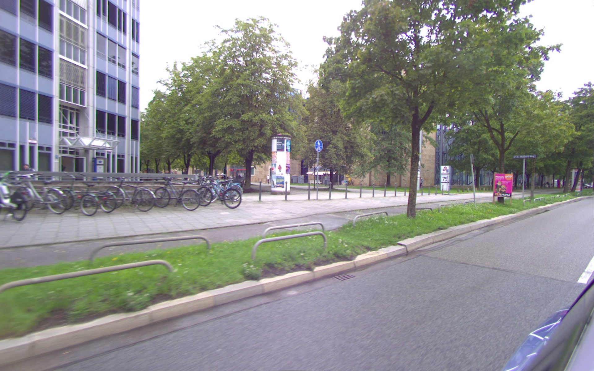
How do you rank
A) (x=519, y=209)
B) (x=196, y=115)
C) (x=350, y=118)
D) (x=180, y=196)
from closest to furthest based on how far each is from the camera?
(x=180, y=196) → (x=350, y=118) → (x=519, y=209) → (x=196, y=115)

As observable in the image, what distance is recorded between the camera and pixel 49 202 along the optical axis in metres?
8.66

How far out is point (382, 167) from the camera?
39477mm

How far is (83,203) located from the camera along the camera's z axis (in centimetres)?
935

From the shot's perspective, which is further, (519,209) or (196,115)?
(196,115)

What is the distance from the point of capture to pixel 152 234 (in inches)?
271

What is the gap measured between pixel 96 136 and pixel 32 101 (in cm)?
565

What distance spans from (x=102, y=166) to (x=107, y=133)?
3462mm

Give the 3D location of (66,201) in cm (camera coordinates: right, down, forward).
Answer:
(-631, 52, 856)

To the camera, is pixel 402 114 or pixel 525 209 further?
pixel 525 209

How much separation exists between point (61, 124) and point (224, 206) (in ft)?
65.9

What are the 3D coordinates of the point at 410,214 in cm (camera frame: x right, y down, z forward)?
(371, 98, 970)

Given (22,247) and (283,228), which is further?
(283,228)

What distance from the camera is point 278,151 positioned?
2167cm

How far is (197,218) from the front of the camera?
29.5 ft

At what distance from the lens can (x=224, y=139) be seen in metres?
24.8

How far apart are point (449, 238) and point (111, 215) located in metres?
9.64

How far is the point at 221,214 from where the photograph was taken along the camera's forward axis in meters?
9.93

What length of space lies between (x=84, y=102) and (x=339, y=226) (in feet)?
82.9

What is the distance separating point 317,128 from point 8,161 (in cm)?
2322

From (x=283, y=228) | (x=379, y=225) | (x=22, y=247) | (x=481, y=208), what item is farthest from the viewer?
(x=481, y=208)

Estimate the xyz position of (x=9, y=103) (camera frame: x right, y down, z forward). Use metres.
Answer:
(-20.81, -5.57, 22.53)

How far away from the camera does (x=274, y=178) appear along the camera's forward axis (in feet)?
71.7
